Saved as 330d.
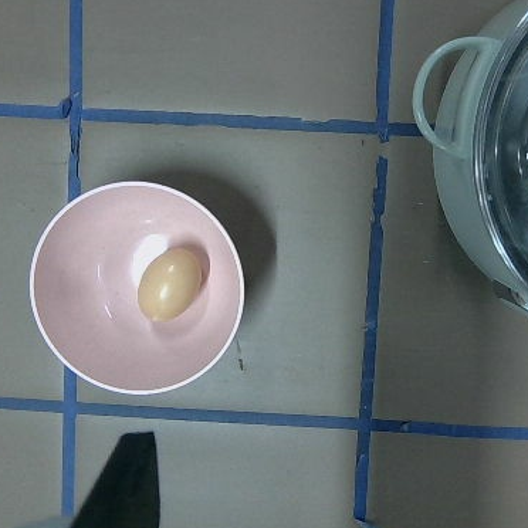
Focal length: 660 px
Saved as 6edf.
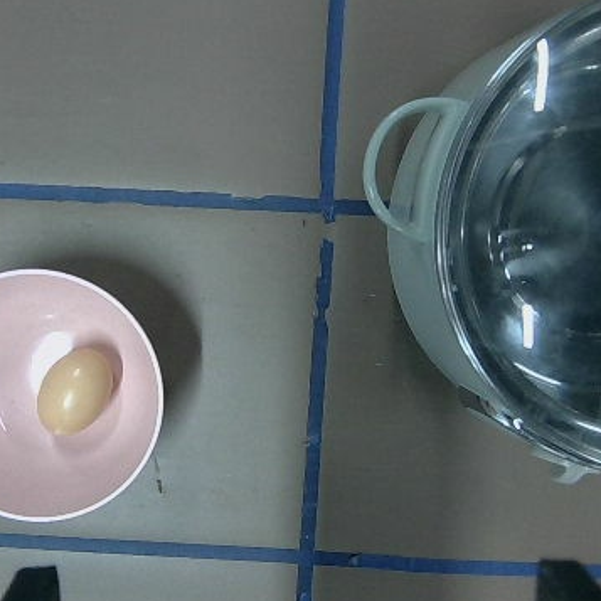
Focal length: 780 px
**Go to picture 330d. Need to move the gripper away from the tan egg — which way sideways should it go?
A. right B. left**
A.

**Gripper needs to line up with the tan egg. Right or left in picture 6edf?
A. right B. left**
B.

